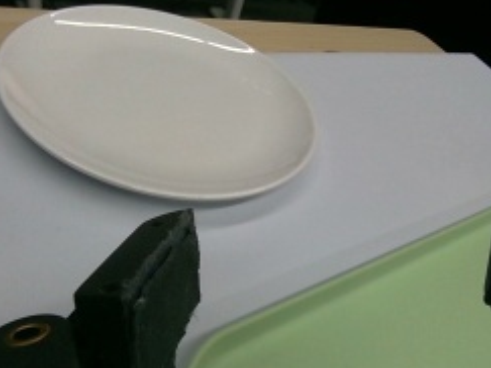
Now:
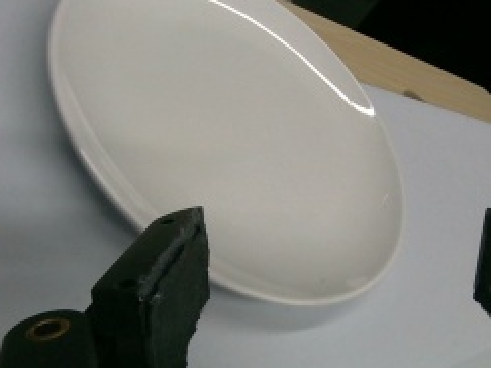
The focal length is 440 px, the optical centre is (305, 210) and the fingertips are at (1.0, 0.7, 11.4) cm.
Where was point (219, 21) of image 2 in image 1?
[136, 40]
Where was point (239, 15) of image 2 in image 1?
[149, 32]
